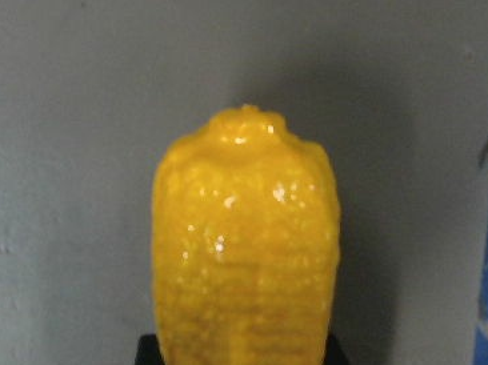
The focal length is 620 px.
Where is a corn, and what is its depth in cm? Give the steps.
Pixel: (244, 255)
Endpoints: (154, 286), (335, 286)
Span in the image = 335 - 154 = 181 px
Actual span: about 4.0 cm
Distance = focal length * actual span / span in the image = 620 * 4.0 / 181 = 13.7 cm
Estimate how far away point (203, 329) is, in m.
0.131
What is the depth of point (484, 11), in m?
0.163
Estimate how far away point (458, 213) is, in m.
0.173
